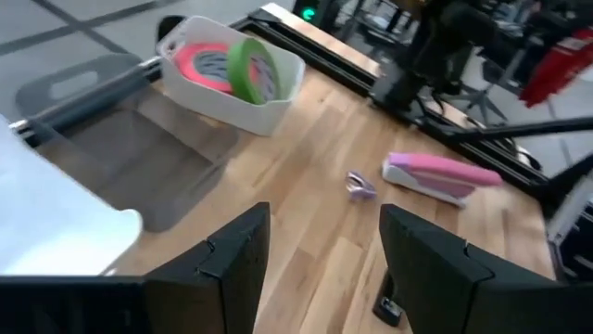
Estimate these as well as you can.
Operator: If this photo were printed as a transparency, would the pink stapler appear on the right or left when viewed face-down?
Robot: left
Operator: If I draw an arrow from the pink stapler to the gripper, does it point left or right?
Robot: left
Operator: If the robot turns its camera a little to the right, does the smoked-grey bin at (120, 159) move toward the middle of the view?
Robot: no
Operator: Would at least one of these be false in the camera view: 'the tape is left of the gripper', 'the gripper is right of the tape'?
Robot: no
